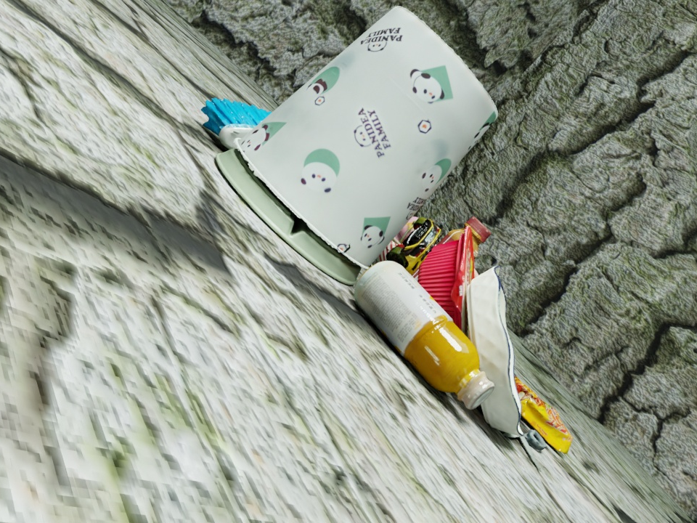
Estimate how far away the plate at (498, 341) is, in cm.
81.9
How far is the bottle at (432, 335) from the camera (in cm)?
72.9
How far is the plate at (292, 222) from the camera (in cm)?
83.1
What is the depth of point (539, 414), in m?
1.08
